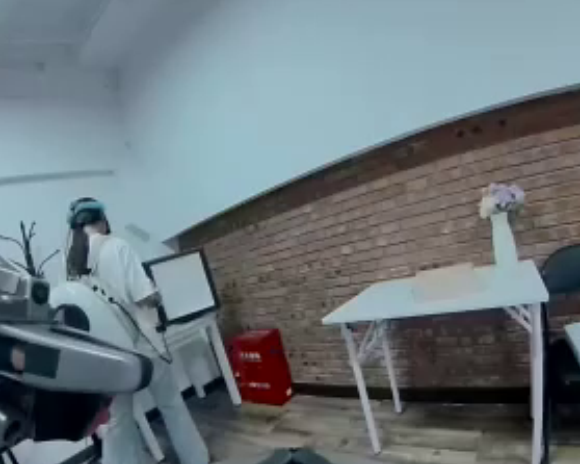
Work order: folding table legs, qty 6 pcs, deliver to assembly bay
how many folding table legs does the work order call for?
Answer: 6 pcs
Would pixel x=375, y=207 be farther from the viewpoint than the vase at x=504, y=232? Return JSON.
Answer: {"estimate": true}
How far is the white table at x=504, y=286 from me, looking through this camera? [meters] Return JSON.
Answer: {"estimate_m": 0.99}
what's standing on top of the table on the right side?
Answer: white vase with flowers
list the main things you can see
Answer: person, tables, flowers, red box, brick wall, black-framed panel
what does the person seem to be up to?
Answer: standing at a table wearing a headset
